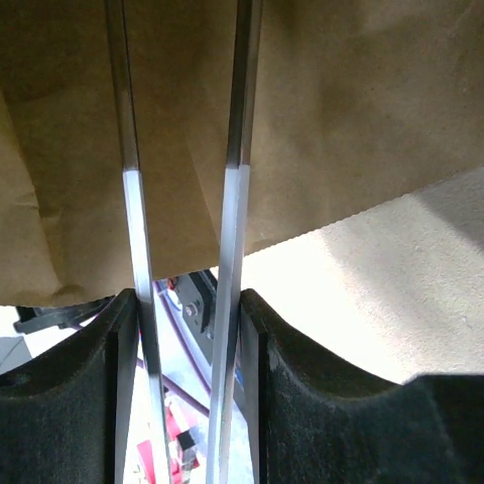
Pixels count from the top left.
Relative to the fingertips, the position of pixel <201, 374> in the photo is lower.
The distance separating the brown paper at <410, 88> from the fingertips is 3.7 inches.
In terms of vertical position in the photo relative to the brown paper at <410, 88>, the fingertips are further down.
